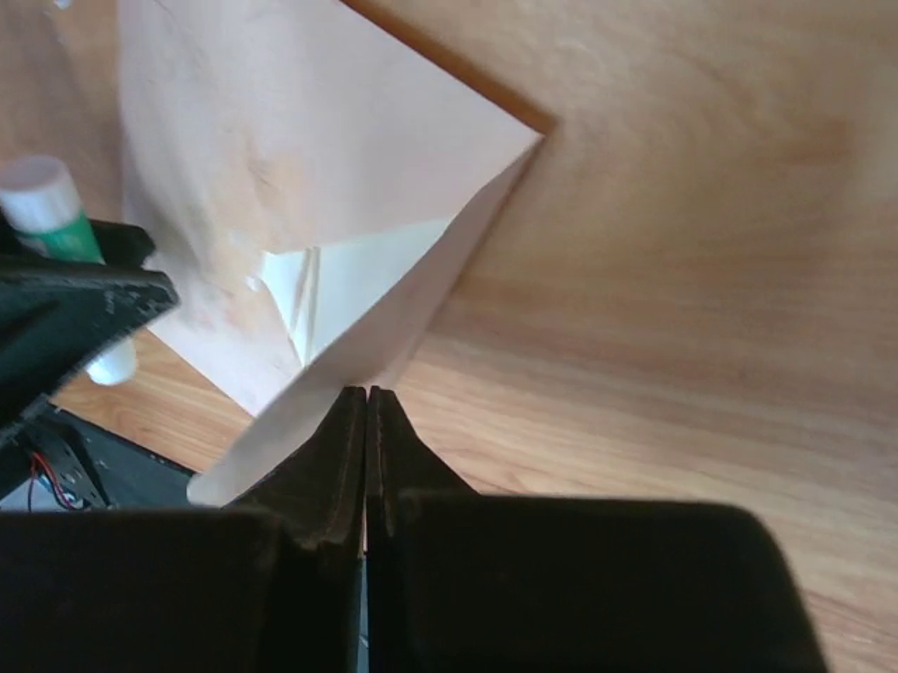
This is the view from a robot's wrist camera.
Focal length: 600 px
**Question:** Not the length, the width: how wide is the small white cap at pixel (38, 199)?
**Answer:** About 19 millimeters

